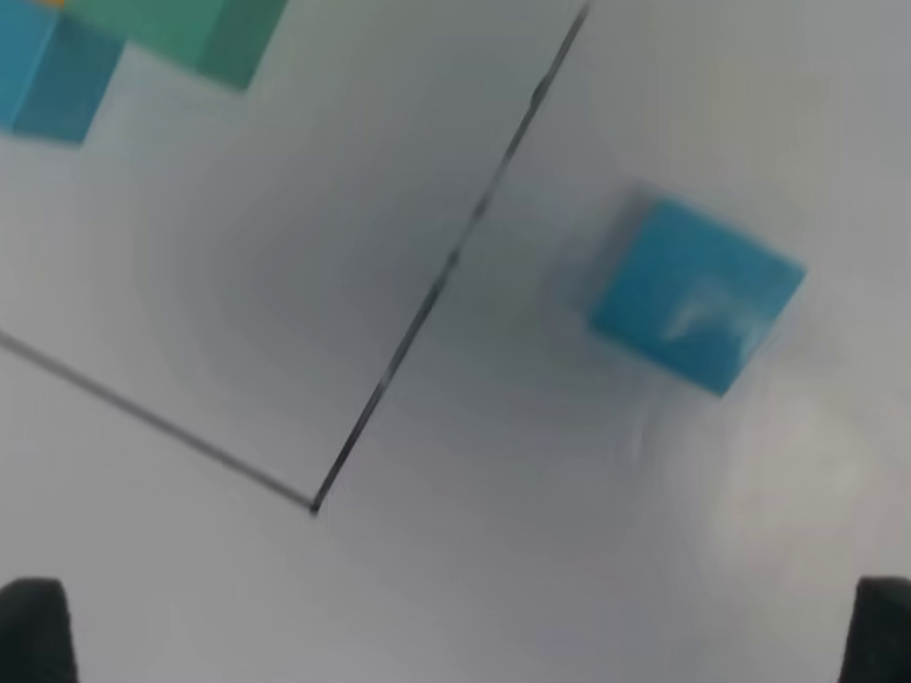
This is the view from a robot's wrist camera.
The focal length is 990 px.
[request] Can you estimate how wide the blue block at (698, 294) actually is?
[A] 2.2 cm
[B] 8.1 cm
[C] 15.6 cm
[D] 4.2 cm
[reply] D
